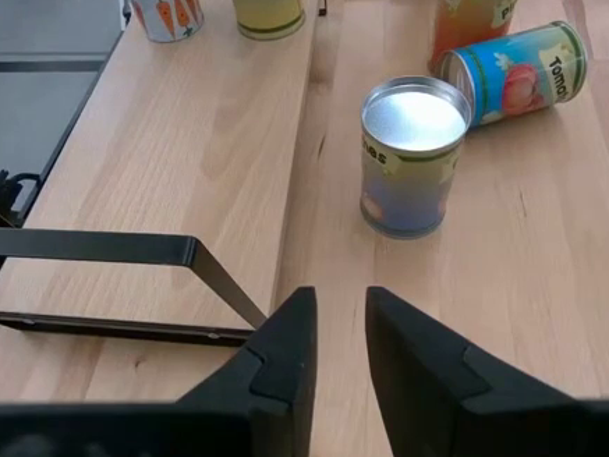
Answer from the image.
Which way should I jog the tool to line it up with the silver-topped can, left or right? Answer: Right.
Given the gripper's current pointing direction, how far ahead of the fingertips is the silver-topped can? Answer: 17.4 centimetres.
I'd like to know the vertical offset, gripper frame, from my fingers' line to the silver-topped can. Answer: 0.8 centimetres up.
